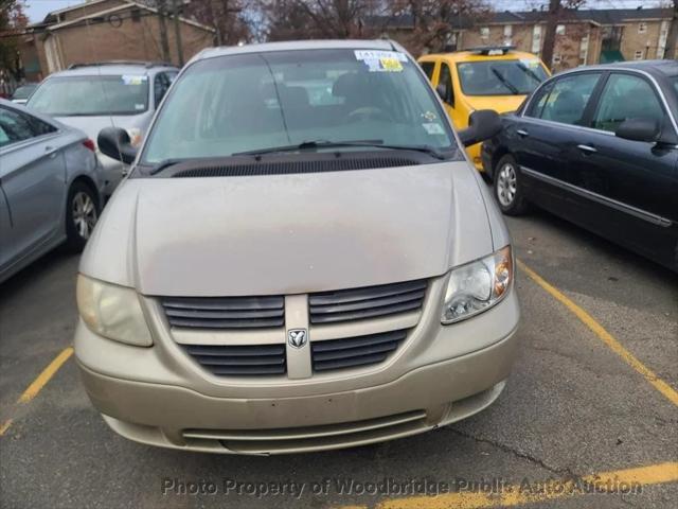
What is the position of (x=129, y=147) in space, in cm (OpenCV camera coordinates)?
(-136, -69, 365)

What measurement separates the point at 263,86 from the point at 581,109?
3055mm

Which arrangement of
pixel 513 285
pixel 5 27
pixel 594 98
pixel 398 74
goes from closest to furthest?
pixel 513 285, pixel 398 74, pixel 594 98, pixel 5 27

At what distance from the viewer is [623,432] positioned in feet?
8.64

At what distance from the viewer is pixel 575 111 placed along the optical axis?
502cm

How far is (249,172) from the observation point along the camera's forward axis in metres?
2.72

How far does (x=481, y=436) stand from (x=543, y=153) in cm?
345

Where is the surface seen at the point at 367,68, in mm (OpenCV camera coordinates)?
(175, -1158, 3484)

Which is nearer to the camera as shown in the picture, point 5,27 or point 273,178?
point 273,178

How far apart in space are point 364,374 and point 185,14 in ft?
129

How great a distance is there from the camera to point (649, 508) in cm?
221

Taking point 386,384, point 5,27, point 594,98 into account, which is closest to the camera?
point 386,384

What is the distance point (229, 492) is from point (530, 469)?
1304mm

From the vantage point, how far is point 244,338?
6.51ft

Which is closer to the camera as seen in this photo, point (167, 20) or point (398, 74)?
point (398, 74)

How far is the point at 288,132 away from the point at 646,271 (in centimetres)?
318

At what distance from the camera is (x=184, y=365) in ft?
6.60

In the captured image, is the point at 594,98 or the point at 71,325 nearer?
the point at 71,325

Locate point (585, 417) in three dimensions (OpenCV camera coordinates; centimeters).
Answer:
(121, 80, 275)

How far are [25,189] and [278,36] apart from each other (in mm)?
35356

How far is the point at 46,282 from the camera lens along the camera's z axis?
15.7 ft

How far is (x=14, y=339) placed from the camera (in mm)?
3822

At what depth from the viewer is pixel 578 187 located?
4789mm
